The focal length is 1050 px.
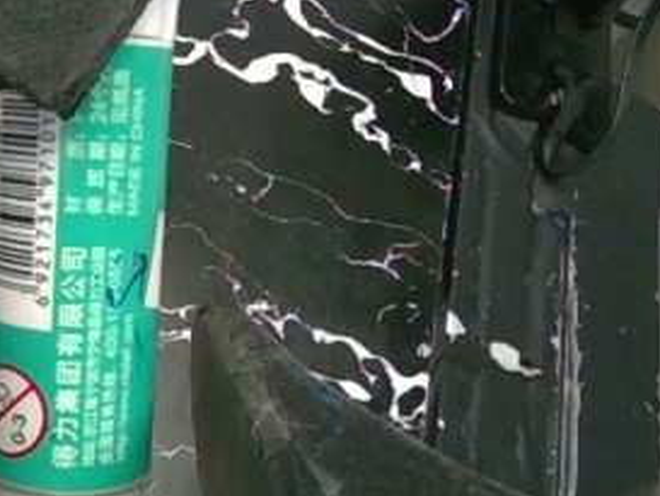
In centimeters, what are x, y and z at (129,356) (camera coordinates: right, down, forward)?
(-2.1, 1.1, 10.9)

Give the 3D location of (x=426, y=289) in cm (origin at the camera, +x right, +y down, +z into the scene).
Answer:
(4.0, 1.8, 49.2)

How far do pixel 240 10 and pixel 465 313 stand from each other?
0.17 meters

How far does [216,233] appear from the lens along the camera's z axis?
441mm

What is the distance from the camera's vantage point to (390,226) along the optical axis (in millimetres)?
493

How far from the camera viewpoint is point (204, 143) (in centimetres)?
45.3

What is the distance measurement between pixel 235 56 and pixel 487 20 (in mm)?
161

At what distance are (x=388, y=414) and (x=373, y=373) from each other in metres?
0.02

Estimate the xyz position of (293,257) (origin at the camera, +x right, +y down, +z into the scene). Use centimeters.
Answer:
(-1.7, 0.4, 45.8)

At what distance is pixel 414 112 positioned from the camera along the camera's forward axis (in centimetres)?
52.5

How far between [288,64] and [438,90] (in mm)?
85

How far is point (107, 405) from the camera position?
0.11 m

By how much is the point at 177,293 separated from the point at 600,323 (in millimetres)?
221

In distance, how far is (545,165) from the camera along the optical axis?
1.826ft

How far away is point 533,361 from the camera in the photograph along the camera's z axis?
0.51m

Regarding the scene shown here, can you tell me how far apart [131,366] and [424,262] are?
0.39 metres

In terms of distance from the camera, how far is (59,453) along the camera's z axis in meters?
0.11

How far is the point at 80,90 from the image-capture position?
9.8cm
